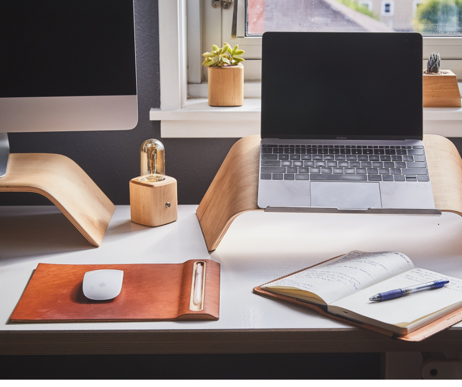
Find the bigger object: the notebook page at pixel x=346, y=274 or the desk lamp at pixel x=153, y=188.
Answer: notebook page
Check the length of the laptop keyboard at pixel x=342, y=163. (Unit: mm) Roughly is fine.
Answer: 267
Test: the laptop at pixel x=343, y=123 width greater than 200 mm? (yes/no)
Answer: yes
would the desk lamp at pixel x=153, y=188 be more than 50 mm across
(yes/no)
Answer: yes
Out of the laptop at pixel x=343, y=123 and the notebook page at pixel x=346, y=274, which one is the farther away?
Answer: laptop
